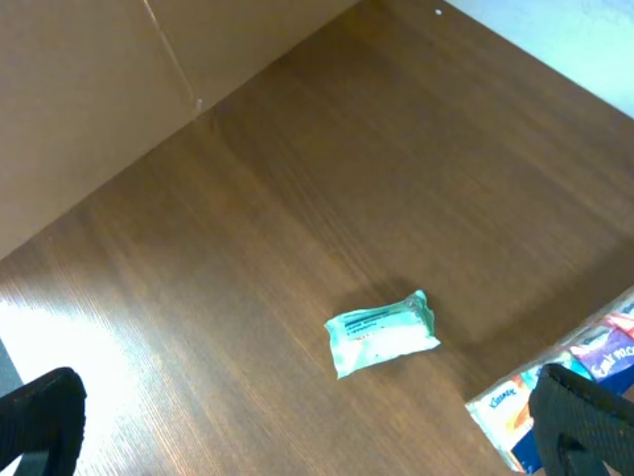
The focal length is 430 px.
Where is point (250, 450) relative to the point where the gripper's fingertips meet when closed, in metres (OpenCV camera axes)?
(-0.072, 0.193, 0.363)

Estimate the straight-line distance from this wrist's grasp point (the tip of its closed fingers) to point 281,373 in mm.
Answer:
411

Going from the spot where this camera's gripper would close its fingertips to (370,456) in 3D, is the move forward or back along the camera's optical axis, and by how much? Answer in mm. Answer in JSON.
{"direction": "forward", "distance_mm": 346}

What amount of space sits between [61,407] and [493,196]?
53.9 centimetres

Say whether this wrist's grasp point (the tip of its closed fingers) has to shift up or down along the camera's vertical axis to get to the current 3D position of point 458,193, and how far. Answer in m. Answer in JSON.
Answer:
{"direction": "up", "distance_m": 0.091}

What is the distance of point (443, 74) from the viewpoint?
2.059 feet

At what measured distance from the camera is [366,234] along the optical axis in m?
0.541

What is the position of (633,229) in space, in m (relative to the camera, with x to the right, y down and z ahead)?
(0.379, -0.010, 0.502)

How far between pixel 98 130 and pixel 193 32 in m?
0.176

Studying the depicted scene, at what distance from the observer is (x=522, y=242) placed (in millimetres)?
512

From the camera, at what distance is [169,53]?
1.809 feet

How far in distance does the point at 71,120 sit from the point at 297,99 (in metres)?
0.301

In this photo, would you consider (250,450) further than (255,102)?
No

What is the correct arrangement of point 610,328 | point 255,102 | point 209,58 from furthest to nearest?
point 255,102 → point 209,58 → point 610,328

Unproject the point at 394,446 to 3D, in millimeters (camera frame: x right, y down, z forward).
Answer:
(81, 217, 443)

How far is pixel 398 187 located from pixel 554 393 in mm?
493

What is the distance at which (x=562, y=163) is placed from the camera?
0.548 m

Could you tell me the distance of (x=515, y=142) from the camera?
0.568 metres

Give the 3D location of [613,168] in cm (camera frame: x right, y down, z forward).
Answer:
(37.8, -8.9, 53.6)

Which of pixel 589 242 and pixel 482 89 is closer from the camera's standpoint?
pixel 589 242

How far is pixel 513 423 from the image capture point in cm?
38.8

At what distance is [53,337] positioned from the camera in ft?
1.766

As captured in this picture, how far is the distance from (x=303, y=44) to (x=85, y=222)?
0.425 meters

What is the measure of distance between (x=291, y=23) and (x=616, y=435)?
69.1 cm

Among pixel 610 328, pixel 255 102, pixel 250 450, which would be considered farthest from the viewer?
pixel 255 102

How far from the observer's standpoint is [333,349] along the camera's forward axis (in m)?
0.460

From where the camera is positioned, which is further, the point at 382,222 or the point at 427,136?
the point at 427,136
